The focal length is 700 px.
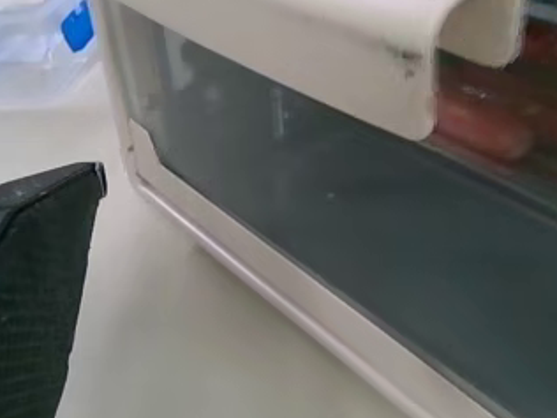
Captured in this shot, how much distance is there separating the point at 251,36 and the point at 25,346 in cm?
7.5

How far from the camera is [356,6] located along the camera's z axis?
0.344 ft

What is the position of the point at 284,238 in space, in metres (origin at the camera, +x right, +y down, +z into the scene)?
(0.003, 0.011, 0.264)

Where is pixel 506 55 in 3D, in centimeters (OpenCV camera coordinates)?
(3.7, -2.5, 10.8)

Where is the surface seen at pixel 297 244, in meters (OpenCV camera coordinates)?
(0.007, 0.013, 0.260)

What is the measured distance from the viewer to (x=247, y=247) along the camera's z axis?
10.01 inches

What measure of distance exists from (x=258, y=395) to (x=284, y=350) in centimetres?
2.3

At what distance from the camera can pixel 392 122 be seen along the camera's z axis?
0.118 m

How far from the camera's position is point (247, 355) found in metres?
0.271

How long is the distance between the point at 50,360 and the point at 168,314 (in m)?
0.215

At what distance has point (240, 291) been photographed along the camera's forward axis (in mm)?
299

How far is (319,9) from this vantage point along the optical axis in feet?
0.362

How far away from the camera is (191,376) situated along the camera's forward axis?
266mm

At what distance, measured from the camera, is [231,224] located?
0.257 meters

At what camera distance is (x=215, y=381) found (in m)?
0.263

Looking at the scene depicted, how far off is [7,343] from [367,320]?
155 millimetres
